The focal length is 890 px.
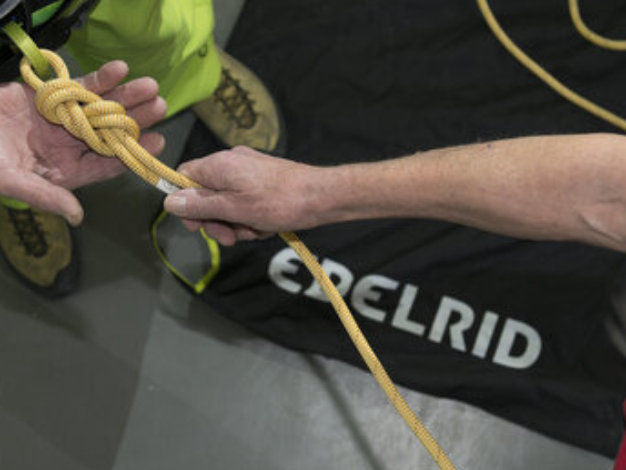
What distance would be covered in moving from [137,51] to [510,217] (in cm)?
57

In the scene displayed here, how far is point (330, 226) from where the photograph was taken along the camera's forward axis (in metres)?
1.56

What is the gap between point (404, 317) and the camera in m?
1.56

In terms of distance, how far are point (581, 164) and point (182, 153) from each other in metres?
0.90

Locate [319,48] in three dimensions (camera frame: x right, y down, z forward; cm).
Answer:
(1, -35, 166)

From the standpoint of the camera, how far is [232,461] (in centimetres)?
150

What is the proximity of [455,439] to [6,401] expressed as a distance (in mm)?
763

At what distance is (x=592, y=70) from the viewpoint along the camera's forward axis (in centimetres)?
166

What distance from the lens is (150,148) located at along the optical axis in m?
1.06

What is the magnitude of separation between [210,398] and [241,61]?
2.03ft

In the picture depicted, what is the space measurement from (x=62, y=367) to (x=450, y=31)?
93cm

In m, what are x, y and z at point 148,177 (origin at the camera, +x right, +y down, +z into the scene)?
(-0.19, -0.07, 1.01)

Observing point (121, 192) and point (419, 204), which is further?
point (121, 192)

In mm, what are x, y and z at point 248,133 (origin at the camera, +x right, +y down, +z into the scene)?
(-115, -179, 1570)

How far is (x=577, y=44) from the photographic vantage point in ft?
5.51

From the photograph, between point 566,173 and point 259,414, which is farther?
point 259,414

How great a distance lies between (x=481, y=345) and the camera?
1544 millimetres

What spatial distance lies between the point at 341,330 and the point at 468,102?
1.58ft

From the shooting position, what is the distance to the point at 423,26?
1682 millimetres

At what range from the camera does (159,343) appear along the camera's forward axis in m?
1.55
